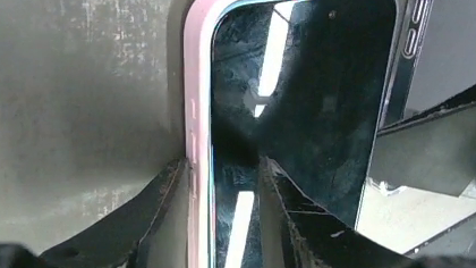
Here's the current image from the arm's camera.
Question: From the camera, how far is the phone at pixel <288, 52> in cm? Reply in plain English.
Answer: I'd estimate 14.0 cm.

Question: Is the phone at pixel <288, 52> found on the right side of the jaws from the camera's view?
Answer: Yep.

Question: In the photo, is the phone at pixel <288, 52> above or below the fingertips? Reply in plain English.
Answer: The phone at pixel <288, 52> appears above the fingertips in the photo.

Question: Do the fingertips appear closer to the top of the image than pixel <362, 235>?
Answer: Yep.

